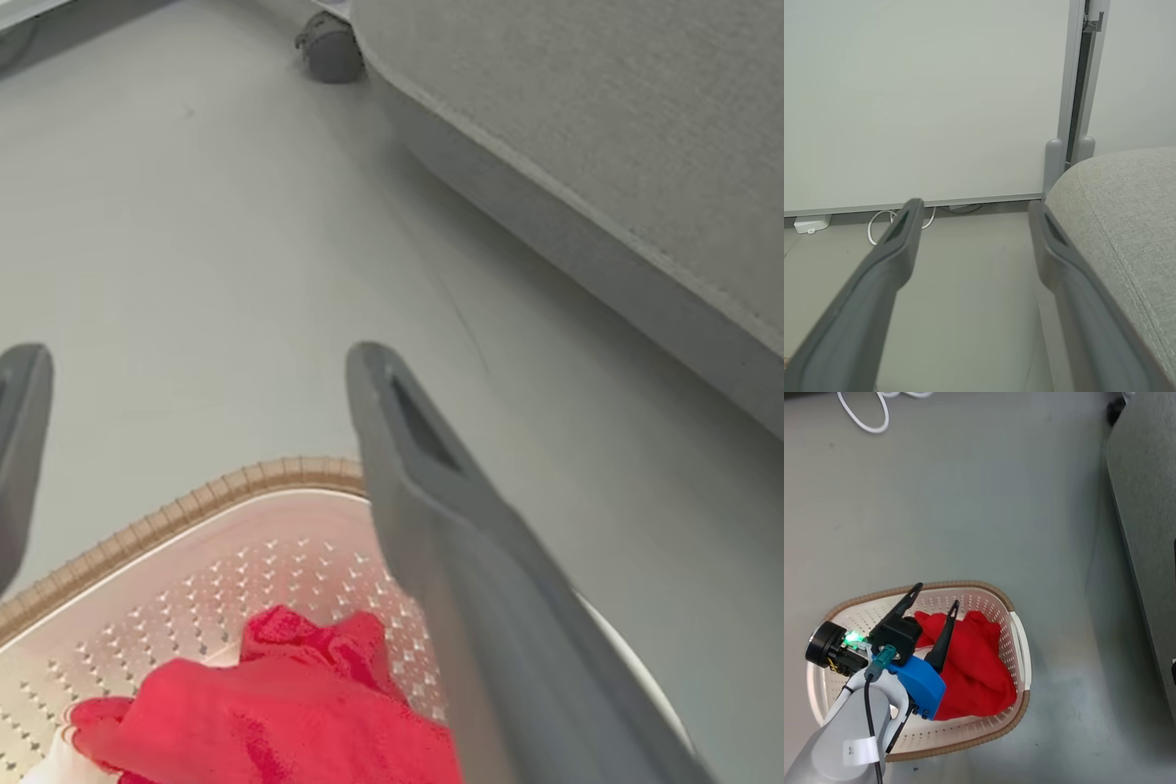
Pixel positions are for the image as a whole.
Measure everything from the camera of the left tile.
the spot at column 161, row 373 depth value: 48.5 centimeters.
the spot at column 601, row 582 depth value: 47.0 centimeters.
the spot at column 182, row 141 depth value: 59.9 centimeters.
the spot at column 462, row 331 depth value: 54.5 centimeters.
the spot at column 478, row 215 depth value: 60.4 centimeters.
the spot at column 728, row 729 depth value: 43.7 centimeters.
